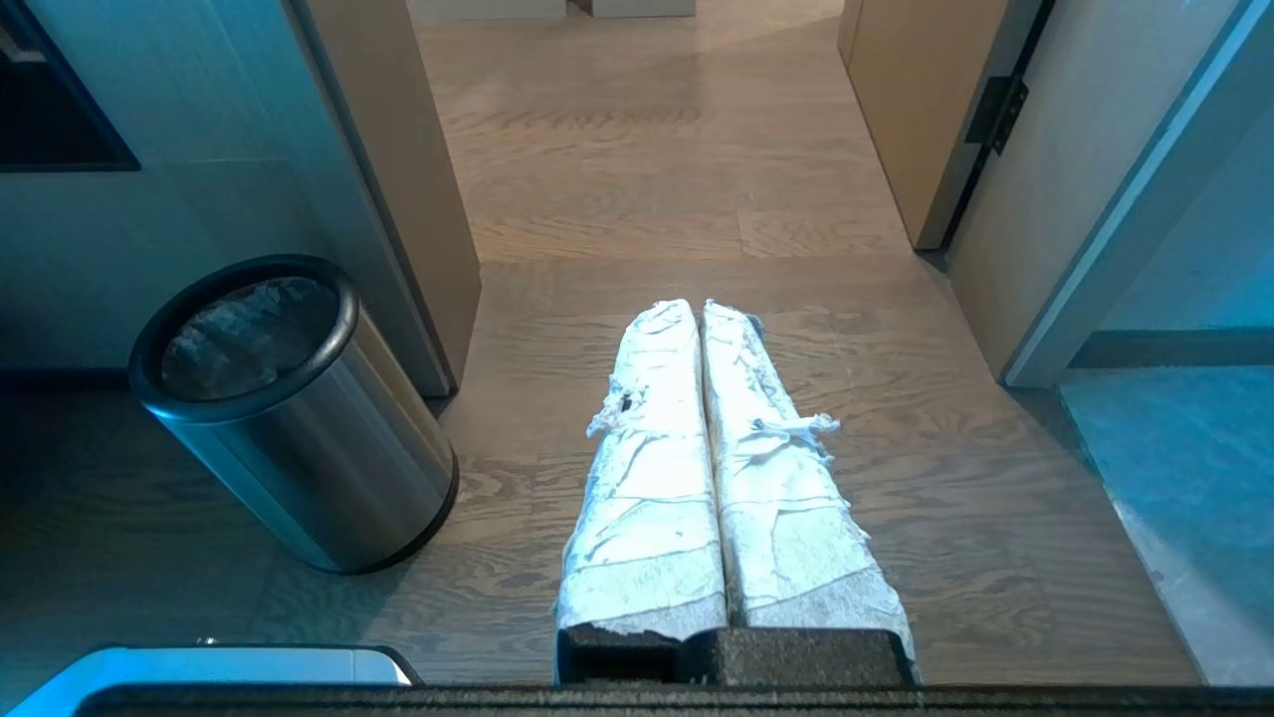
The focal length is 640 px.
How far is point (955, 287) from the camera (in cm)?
107.0
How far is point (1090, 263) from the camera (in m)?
0.749
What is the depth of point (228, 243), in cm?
74.8
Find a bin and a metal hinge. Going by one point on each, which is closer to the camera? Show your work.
Bin: at (324, 491), depth ~ 66.0 cm
Metal hinge: at (1006, 91), depth ~ 90.1 cm
Compare the depths: 66.0 < 90.1
Answer: bin
